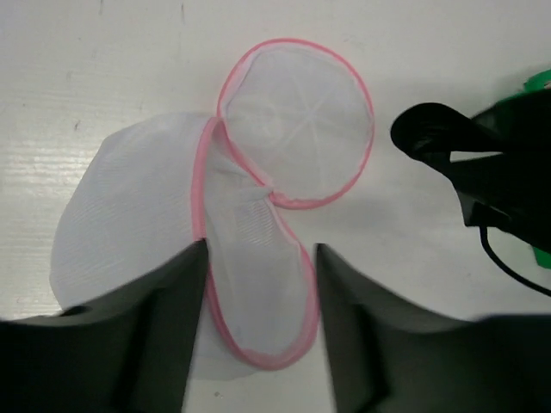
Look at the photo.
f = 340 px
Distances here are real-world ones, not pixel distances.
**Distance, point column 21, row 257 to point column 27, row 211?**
Looks like 3.5cm.

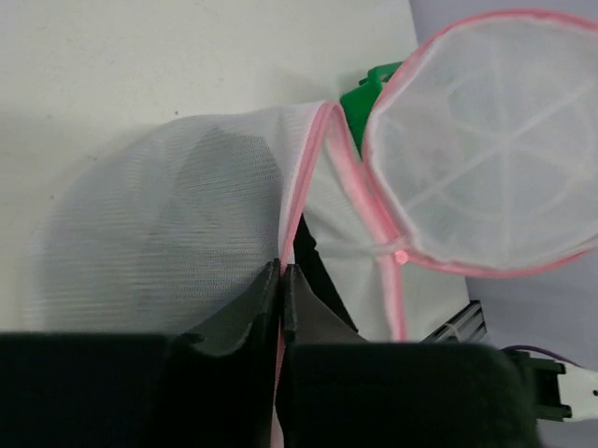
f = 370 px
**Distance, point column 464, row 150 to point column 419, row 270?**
Looks like 36.4cm.

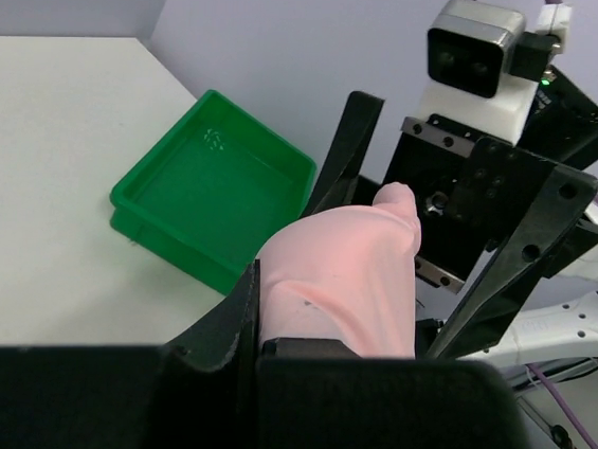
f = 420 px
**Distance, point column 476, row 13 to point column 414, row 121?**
Looks like 6.4cm.

